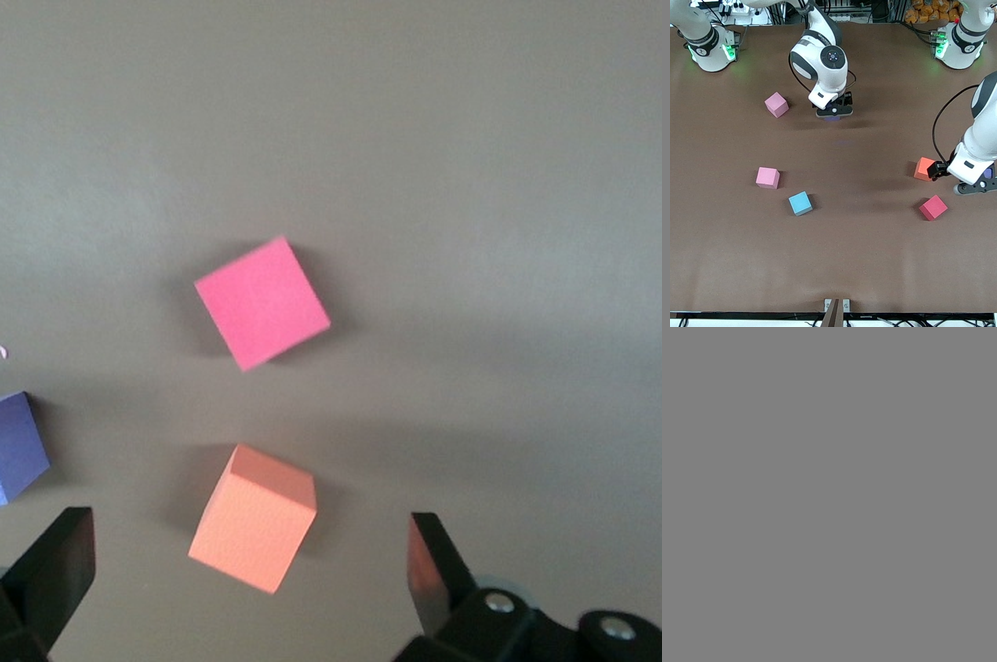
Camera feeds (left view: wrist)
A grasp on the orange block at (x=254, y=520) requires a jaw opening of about 63 millimeters.
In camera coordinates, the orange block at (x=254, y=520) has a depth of 325 millimeters.
